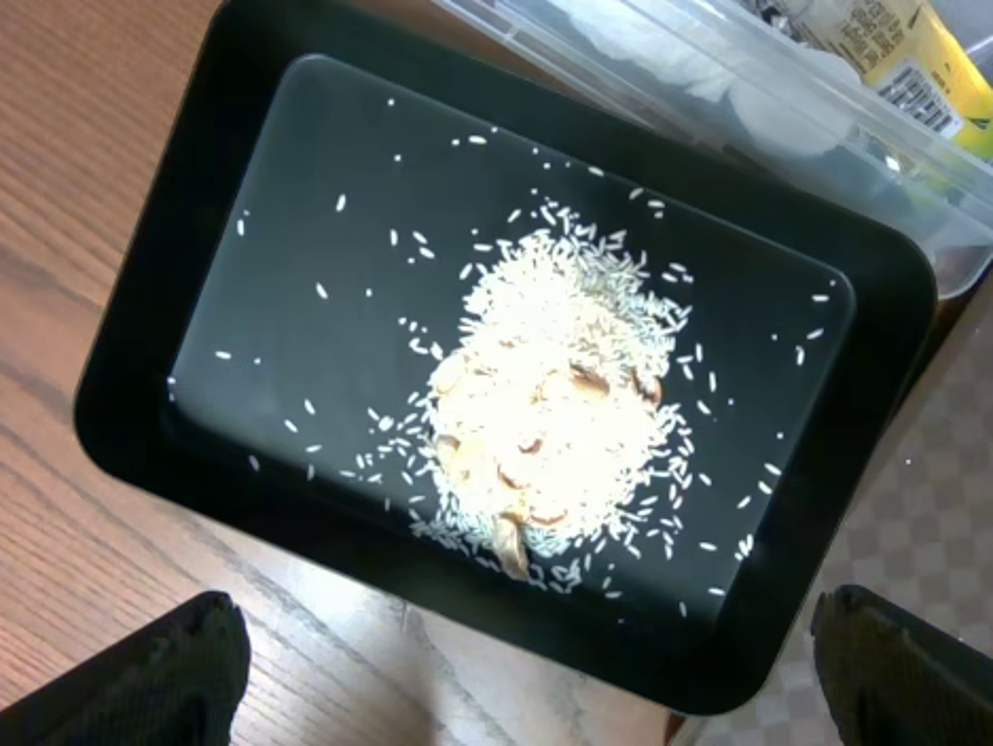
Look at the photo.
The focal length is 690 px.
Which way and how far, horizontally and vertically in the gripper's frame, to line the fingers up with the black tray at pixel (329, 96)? Left: 7.8 cm, up: 5.5 cm.
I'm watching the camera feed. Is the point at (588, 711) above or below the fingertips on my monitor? Below.
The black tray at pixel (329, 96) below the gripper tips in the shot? No.
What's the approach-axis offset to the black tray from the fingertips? 22.7 cm.
